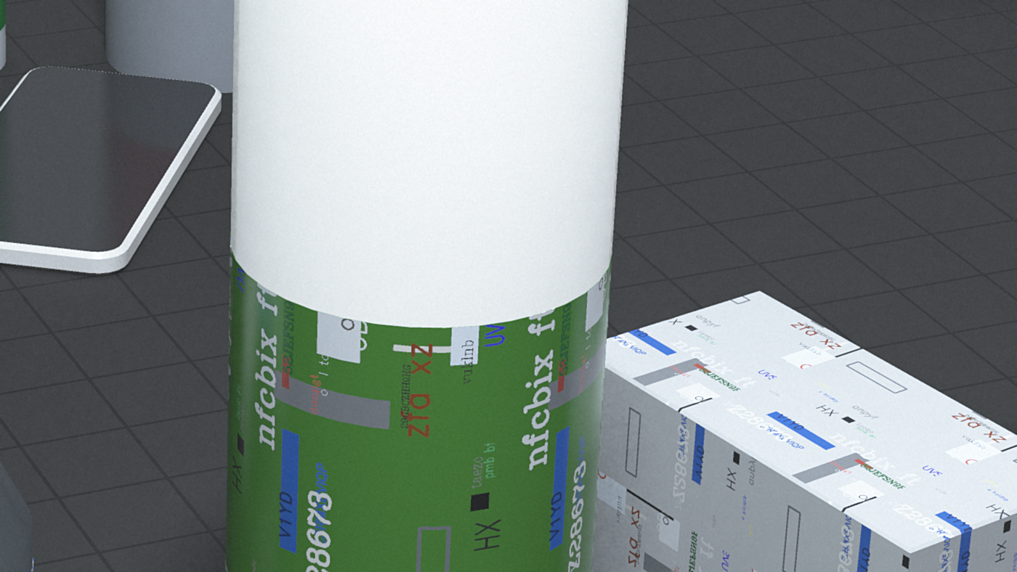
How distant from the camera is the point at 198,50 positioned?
131.7 centimetres

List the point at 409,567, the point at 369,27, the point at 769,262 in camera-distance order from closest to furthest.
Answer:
1. the point at 369,27
2. the point at 409,567
3. the point at 769,262

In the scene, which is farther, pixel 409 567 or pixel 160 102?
pixel 160 102

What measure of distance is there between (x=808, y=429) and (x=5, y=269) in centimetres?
33.4

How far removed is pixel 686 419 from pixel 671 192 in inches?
12.19

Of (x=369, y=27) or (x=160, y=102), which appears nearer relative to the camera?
(x=369, y=27)

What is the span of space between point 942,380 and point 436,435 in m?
0.352

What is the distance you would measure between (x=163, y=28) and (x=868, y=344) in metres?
0.299

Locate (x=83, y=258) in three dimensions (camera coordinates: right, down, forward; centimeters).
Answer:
(-13.6, -0.9, 118.3)

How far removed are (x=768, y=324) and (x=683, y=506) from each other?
6.6 centimetres

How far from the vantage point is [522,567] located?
33.59 inches

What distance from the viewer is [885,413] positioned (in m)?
0.967

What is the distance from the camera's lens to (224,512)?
1052 millimetres

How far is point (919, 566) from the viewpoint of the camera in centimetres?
90.8

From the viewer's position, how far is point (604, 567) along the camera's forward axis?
1.008 metres

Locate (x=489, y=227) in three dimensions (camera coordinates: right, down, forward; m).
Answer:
(-0.004, -0.013, 0.809)

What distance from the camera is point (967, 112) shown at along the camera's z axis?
134.0 centimetres

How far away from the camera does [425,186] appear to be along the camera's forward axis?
2.631 ft

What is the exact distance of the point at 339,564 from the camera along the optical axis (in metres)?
0.846

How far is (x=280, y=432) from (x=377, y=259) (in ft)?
0.180

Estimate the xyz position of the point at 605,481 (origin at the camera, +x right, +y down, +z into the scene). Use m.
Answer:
(0.026, 0.053, 0.998)

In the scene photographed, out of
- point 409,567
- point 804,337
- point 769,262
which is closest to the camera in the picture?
point 409,567

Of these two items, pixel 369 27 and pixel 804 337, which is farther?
pixel 804 337
